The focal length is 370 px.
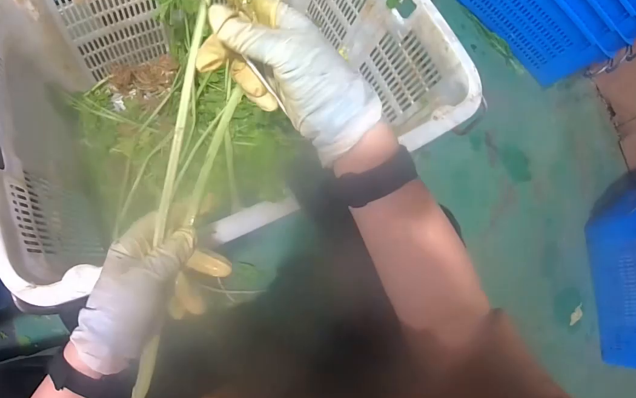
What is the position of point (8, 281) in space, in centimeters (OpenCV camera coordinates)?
(-33.1, 10.9, 29.8)

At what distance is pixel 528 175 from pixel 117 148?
1043 mm

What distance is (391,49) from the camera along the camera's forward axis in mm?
616

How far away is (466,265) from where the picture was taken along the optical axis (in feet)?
0.923

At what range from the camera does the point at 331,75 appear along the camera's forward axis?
0.232 metres

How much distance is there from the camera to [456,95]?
0.515m

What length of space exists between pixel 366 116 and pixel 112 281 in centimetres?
22.0

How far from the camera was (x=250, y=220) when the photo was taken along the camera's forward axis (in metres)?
0.381

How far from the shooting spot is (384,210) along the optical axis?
27.3 cm

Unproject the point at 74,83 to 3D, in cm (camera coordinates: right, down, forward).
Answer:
(-50.1, -22.3, 62.2)

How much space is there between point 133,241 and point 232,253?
0.460m

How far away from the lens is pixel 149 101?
714 mm

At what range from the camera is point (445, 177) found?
0.886 m

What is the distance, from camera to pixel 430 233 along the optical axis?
27.3cm

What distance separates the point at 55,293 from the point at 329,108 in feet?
1.108

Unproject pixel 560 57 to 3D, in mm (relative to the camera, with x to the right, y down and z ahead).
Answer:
(759, -387, 901)
